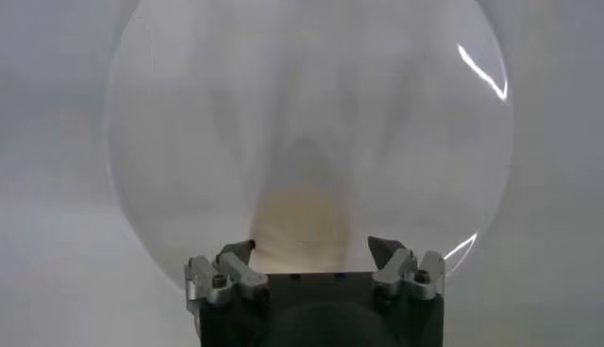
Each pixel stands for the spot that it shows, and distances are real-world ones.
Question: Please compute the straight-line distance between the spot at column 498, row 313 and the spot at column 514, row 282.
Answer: 34 millimeters

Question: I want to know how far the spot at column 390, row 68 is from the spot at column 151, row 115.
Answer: 191 millimeters

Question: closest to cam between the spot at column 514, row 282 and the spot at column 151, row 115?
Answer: The spot at column 151, row 115

